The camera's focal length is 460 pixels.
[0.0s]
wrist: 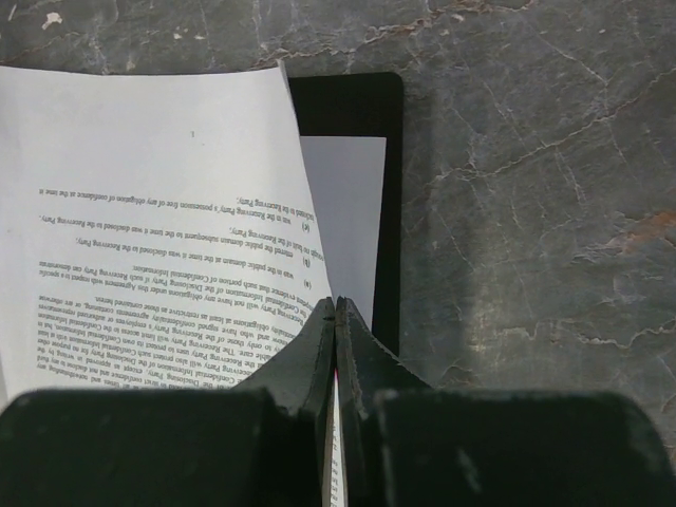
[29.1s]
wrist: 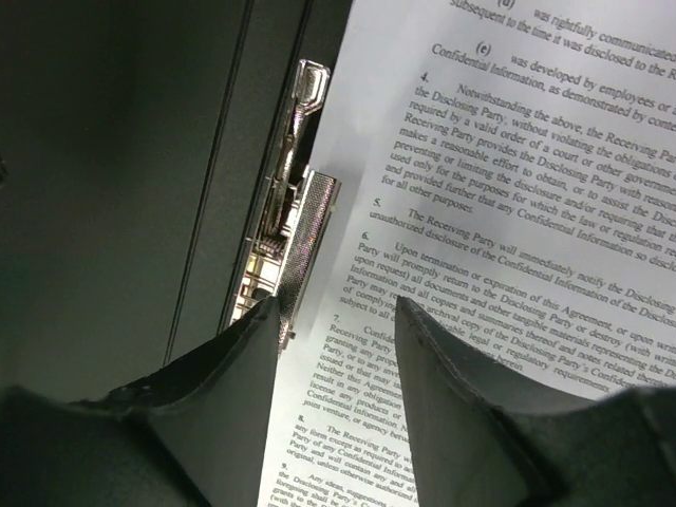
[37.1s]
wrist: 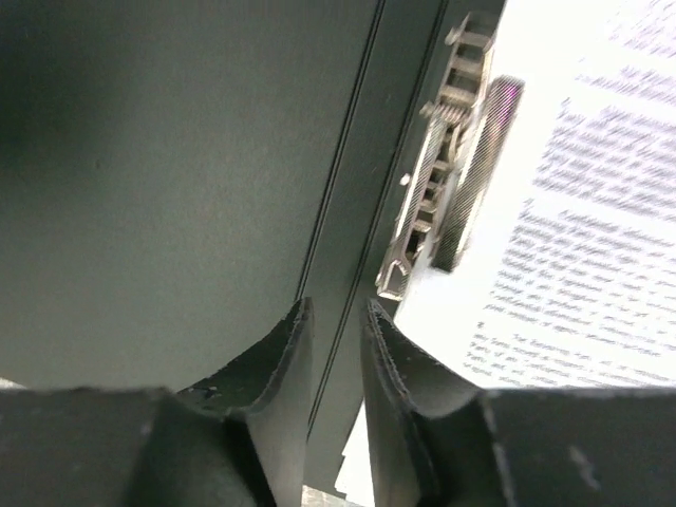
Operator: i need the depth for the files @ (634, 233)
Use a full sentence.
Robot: From the lens, the files @ (634, 233) are about 15.6cm away.
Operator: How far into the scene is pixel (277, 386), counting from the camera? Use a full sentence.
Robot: The camera depth at pixel (277, 386) is 7.8cm.
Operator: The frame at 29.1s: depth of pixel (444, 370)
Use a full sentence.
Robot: Pixel (444, 370) lies at roughly 8.5cm from the camera.
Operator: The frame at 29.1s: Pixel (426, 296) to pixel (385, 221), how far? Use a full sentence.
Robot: A string stretched from pixel (426, 296) to pixel (385, 221) would measure 3.1cm.
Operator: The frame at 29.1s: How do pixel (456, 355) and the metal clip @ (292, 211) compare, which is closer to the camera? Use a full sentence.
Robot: Of pixel (456, 355) and the metal clip @ (292, 211), nearest the camera position is pixel (456, 355).
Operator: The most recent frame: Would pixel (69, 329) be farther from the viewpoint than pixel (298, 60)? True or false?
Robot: true
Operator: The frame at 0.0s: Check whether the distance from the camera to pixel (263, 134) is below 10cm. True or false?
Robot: false
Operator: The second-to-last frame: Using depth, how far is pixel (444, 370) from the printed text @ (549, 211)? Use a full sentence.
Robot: distance from pixel (444, 370) to the printed text @ (549, 211) is roughly 8.9cm
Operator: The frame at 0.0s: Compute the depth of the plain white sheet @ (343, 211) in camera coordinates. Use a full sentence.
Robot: Relative to the camera, the plain white sheet @ (343, 211) sits at a depth of 18.8cm.
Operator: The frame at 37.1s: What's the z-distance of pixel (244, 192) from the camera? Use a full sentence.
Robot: Pixel (244, 192) sits 17.5cm from the camera.
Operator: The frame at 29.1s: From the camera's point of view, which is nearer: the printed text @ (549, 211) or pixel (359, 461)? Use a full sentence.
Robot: Of the printed text @ (549, 211) and pixel (359, 461), the shallower in depth is the printed text @ (549, 211).
